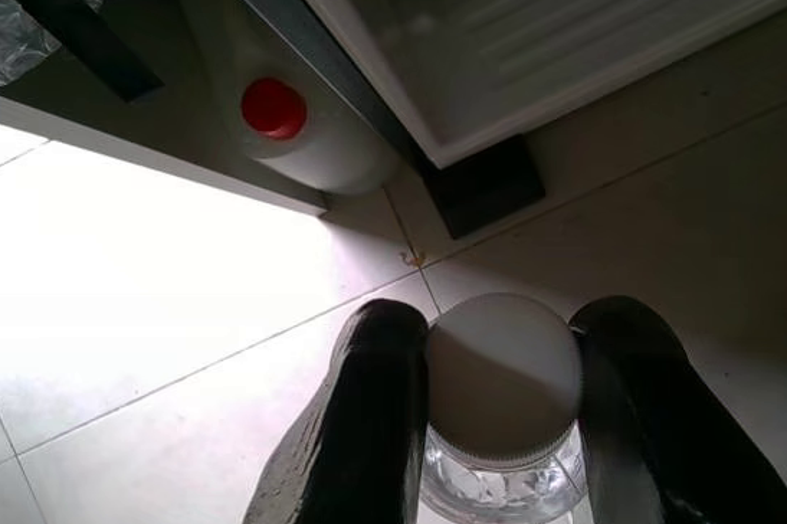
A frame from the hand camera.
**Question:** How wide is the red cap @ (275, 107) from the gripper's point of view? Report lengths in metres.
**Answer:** approx. 0.045 metres

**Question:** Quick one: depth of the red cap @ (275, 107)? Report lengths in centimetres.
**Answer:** approx. 41.6 centimetres

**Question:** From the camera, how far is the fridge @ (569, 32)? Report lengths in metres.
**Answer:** approx. 0.519 metres

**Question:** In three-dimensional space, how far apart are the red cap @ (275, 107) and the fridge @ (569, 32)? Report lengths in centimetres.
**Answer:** approx. 27.1 centimetres

